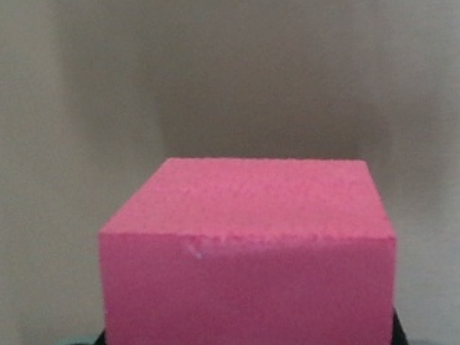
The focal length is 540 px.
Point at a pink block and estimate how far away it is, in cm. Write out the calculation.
Position in the image: (247, 269)
Edges: (105, 304), (391, 304)
Apparent span = 391 − 105 = 286 px
Real span ≈ 5.8 cm
Distance from the camera = focal length × real span / apparent span = 540 × 5.8 / 286 = 11.0 cm
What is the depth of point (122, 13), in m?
0.202
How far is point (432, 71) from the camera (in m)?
0.179
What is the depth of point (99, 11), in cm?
20.4
